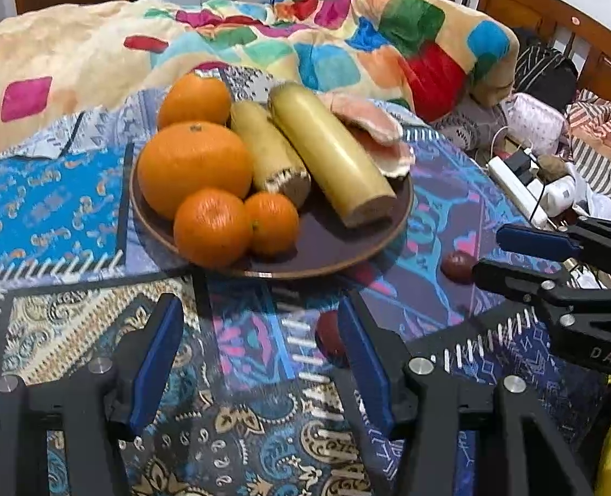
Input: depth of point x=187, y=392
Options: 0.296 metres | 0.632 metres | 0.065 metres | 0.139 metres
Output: 0.139 metres
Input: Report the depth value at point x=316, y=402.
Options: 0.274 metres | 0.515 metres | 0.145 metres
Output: 0.145 metres
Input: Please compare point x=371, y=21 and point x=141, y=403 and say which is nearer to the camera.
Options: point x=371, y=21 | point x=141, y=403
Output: point x=141, y=403
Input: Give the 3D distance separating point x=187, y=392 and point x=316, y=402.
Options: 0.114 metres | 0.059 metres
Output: 0.059 metres
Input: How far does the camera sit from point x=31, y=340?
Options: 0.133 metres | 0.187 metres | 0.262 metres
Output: 0.133 metres
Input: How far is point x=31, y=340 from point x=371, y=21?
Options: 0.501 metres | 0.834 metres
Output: 0.834 metres
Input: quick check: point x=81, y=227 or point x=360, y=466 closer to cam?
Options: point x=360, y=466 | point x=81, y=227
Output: point x=360, y=466
